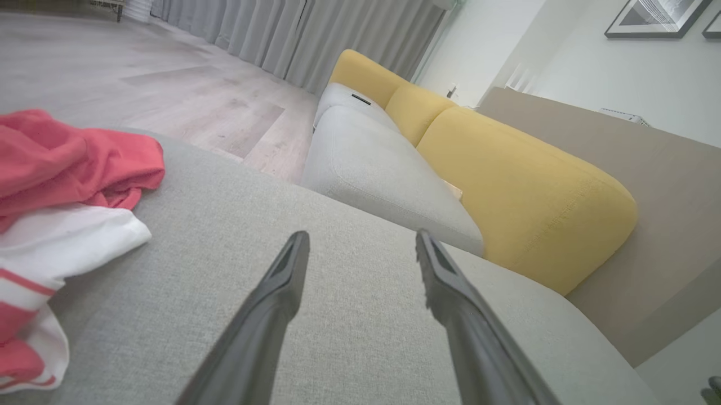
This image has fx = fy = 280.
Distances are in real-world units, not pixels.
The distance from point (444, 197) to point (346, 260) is 0.699 metres.
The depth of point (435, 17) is 3.333 metres.
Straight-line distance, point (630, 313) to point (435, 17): 3.761 metres.
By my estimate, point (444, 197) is 0.961 metres from the camera.
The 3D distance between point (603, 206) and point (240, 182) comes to 0.905 metres.
